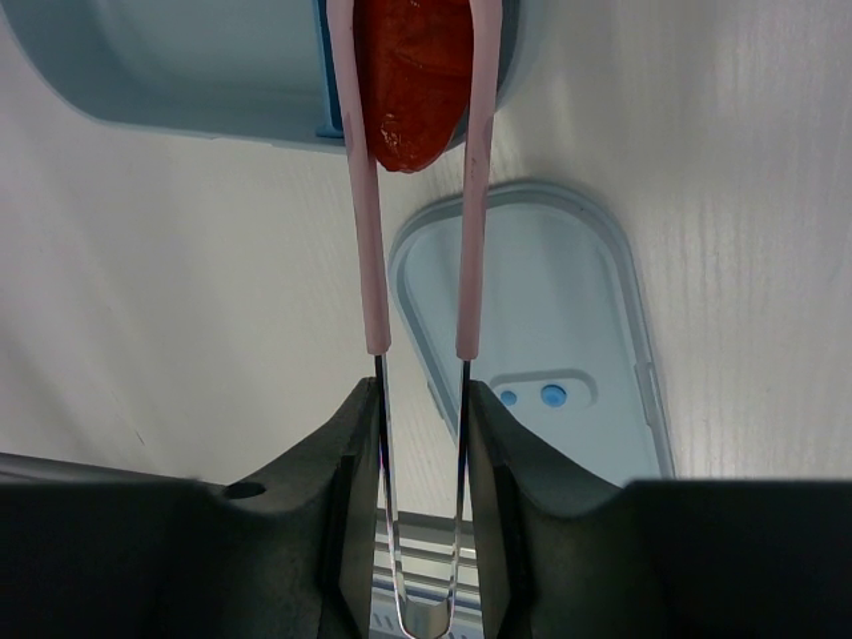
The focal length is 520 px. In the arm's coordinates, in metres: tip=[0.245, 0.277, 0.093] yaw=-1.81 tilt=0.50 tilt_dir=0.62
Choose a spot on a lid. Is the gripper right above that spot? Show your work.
Lid: at (566, 360)
Where the gripper would land: (501, 278)
Error right in the image ≈ 0.030 m
Error up in the image ≈ -0.034 m
Image right, in the arm's axes = (cos(yaw), sin(yaw)) = (cos(-1.81), sin(-1.81)) = (-0.237, -0.972)
Image up, in the arm's axes = (-sin(yaw), cos(yaw)) = (0.972, -0.237)
Move = error right × image right + error up × image up = 0.030 × (-0.237, -0.972) + (-0.034) × (0.972, -0.237) = (-0.040, -0.021) m
Target = tip + move = (0.245, 0.277) + (-0.040, -0.021) = (0.205, 0.256) m
Distance to move = √((-0.040)² + (-0.021)²) = 0.045 m
Lined up (within 0.02 m)? 0.045 ≥ 0.02, so no
